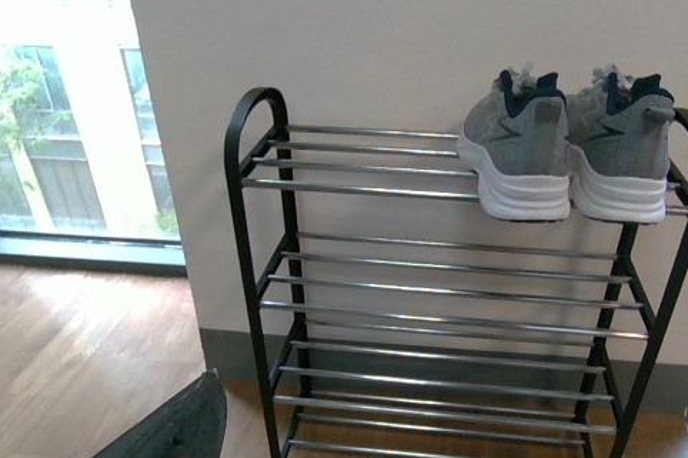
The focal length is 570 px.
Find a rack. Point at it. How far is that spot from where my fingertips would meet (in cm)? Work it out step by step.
Where the fingertips would meet: pixel (450, 392), depth ≈ 10.2 cm
Rack: pixel (484, 394), depth ≈ 98.5 cm
Forward = object depth - fingertip depth = 98.5 - 10.2 = 88.3 cm
Right of the fingertips ≈ 13.6 cm
Down from the fingertips ≈ 19.0 cm
Distance = √(forward² + right² + down²) = √(88.3² + 13.6² + 19.0²) = 91.3 cm
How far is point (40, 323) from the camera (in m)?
1.20
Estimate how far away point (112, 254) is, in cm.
139.0
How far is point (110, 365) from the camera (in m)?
1.08
